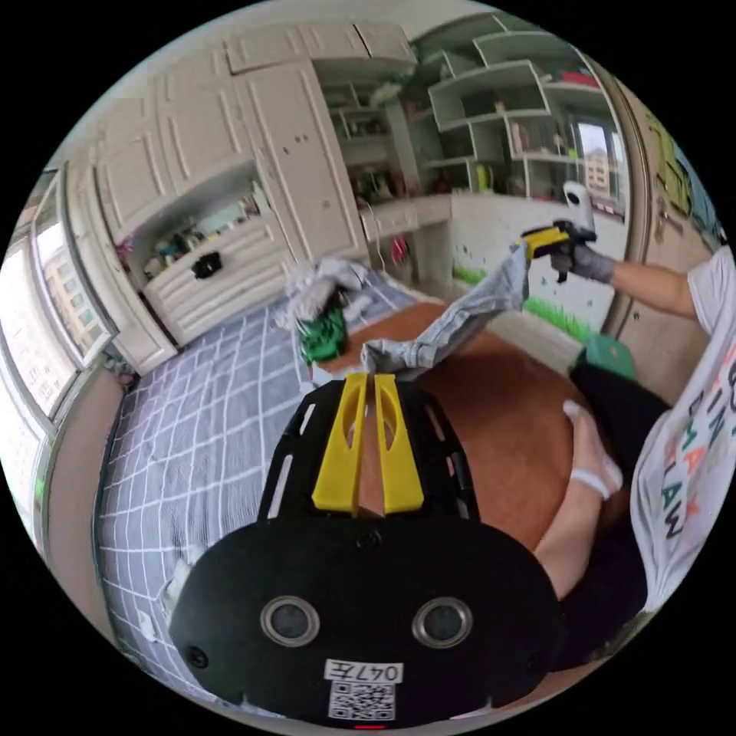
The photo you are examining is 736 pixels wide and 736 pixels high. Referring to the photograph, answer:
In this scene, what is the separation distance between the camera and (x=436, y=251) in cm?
336.3

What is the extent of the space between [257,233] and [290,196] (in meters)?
0.535

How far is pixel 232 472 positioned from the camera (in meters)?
0.888

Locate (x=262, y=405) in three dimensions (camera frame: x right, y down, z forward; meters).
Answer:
(-0.657, 0.178, 1.201)

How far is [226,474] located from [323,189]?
2781 millimetres

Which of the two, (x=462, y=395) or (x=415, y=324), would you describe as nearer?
(x=462, y=395)

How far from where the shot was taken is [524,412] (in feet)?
2.580

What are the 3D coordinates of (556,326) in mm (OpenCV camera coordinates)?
(2317, -605, 2047)

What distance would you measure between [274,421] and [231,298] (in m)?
1.822

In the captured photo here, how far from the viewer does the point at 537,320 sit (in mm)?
2272

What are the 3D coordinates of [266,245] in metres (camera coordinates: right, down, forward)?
(-1.148, -1.423, 1.947)

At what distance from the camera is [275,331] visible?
1826 mm

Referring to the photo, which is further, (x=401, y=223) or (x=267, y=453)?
(x=401, y=223)

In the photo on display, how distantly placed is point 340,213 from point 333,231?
0.786 feet

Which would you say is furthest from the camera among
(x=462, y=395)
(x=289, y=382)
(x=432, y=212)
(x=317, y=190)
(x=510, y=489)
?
(x=432, y=212)

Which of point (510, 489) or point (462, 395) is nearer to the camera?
point (510, 489)

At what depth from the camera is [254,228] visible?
5.804 ft

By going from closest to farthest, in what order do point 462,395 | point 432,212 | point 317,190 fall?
point 462,395 → point 317,190 → point 432,212

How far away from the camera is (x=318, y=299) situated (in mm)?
1778

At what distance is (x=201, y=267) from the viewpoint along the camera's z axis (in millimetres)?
1596

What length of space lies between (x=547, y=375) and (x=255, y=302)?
2766mm

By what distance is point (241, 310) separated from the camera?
7.222ft

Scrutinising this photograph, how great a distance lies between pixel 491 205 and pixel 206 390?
12.311 feet
